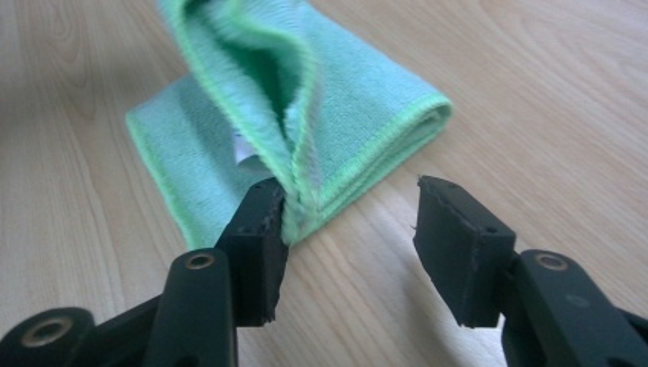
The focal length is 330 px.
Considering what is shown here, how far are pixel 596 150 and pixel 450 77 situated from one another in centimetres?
7.3

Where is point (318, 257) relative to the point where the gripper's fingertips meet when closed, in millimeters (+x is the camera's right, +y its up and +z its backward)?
(-11, -22, -25)

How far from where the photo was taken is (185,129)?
0.172m

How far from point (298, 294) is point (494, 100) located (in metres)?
0.128

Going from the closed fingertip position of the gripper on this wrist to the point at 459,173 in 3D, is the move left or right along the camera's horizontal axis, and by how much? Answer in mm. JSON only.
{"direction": "right", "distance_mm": 50}

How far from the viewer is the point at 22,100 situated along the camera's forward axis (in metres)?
0.241

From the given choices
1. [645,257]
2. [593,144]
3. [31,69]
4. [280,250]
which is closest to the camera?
[280,250]

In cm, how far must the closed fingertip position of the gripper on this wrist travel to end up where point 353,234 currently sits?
3.0

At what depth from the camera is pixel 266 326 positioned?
127mm

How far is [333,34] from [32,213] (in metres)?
0.190

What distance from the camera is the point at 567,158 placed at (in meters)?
0.137

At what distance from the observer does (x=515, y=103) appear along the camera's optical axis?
156 millimetres

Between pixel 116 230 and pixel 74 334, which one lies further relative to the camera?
pixel 116 230

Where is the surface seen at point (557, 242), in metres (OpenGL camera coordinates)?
(0.087, -0.021, -0.122)

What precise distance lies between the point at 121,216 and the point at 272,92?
12.6 cm

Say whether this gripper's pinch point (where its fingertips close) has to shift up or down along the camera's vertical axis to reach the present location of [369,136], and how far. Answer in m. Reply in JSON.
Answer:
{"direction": "up", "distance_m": 0.028}

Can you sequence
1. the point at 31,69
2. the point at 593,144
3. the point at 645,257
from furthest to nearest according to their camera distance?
the point at 31,69 > the point at 593,144 > the point at 645,257

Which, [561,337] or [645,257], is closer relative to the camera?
[561,337]

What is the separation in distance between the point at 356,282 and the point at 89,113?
207mm

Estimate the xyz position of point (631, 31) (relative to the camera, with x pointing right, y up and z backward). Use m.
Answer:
(0.153, 0.076, -0.164)

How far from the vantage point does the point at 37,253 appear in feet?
0.548

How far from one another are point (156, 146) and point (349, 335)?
0.133 m

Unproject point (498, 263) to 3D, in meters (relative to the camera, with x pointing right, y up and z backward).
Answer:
(0.038, -0.017, -0.072)

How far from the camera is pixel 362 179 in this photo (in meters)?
0.140

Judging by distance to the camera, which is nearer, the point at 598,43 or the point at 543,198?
the point at 543,198

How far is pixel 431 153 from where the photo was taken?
151mm

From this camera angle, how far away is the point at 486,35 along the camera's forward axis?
0.599 feet
